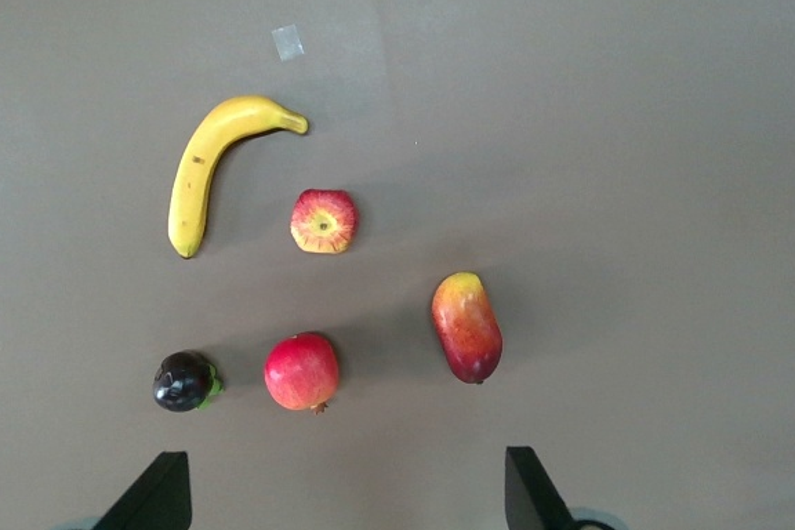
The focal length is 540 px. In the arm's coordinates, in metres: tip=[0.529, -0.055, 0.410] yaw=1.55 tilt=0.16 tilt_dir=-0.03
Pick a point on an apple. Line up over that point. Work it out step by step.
Apple: at (323, 214)
Where the gripper would land: (375, 222)
Gap right in the picture ~ -0.048 m
Gap up in the picture ~ 0.018 m
Picture right, in the arm's axes = (cos(yaw), sin(yaw)) = (cos(1.55), sin(1.55)) = (0.021, 1.000)
Picture up, in the arm's axes = (-sin(yaw), cos(yaw)) = (-1.000, 0.021)
Move = gap right * picture right + gap up * picture up = -0.048 * (0.021, 1.000) + 0.018 * (-1.000, 0.021) = (-0.019, -0.048) m
Target = tip + move = (0.529, -0.055) + (-0.019, -0.048) = (0.510, -0.103) m
Length of the move = sqrt((-0.019)**2 + (-0.048)**2) = 0.052 m
Lined up already (within 0.02 m)? 0.052 >= 0.02, so no
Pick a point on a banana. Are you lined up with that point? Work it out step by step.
Banana: at (238, 118)
Where the gripper would land: (375, 222)
Gap right in the picture ~ -0.129 m
Gap up in the picture ~ 0.109 m
Picture right, in the arm's axes = (cos(yaw), sin(yaw)) = (cos(1.55), sin(1.55)) = (0.021, 1.000)
Picture up, in the arm's axes = (-sin(yaw), cos(yaw)) = (-1.000, 0.021)
Move = gap right * picture right + gap up * picture up = -0.129 * (0.021, 1.000) + 0.109 * (-1.000, 0.021) = (-0.112, -0.127) m
Target = tip + move = (0.529, -0.055) + (-0.112, -0.127) = (0.417, -0.182) m
Length of the move = sqrt((-0.112)**2 + (-0.127)**2) = 0.169 m
Lined up (within 0.02 m)? 0.169 >= 0.02, so no
